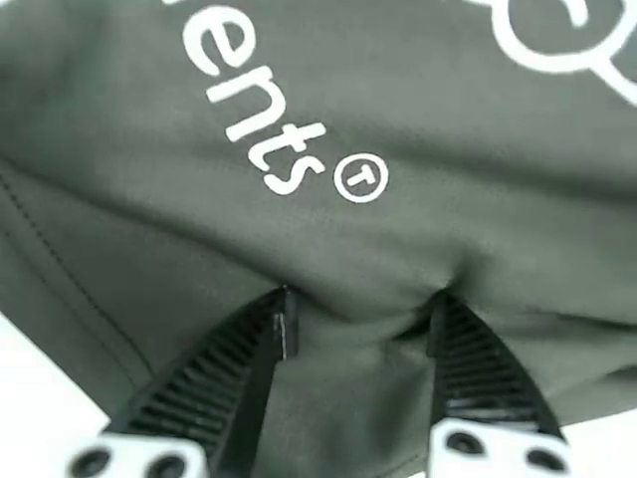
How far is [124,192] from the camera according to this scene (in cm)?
10.9

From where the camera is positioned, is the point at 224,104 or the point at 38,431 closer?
the point at 224,104

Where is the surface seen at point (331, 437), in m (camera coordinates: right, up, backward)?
(0.004, -0.061, -0.140)

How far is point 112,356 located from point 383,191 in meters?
0.090

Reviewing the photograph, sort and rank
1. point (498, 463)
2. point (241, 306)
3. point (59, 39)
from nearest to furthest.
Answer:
point (498, 463) → point (59, 39) → point (241, 306)

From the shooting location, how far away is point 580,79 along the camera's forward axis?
3.71 inches

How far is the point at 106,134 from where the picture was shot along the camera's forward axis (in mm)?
102

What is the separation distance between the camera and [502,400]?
8.6 cm

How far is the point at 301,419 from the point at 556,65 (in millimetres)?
116

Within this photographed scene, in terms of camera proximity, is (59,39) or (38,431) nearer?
(59,39)

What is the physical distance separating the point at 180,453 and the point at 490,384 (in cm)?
5.9

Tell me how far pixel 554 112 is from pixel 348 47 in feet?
0.151

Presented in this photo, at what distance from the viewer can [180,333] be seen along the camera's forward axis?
0.129 meters

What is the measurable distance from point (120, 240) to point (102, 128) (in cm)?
3.1

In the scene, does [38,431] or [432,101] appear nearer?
[432,101]

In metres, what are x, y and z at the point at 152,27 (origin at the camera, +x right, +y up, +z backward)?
(-0.034, 0.044, -0.093)

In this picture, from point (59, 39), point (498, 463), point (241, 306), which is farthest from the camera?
point (241, 306)

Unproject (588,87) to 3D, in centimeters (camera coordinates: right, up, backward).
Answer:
(5.7, 3.2, -9.5)

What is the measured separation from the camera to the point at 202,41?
9.4 centimetres

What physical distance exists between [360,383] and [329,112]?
0.270 feet

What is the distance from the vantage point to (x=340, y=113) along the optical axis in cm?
9.8

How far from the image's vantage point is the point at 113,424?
80 millimetres

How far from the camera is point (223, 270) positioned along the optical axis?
0.123 meters
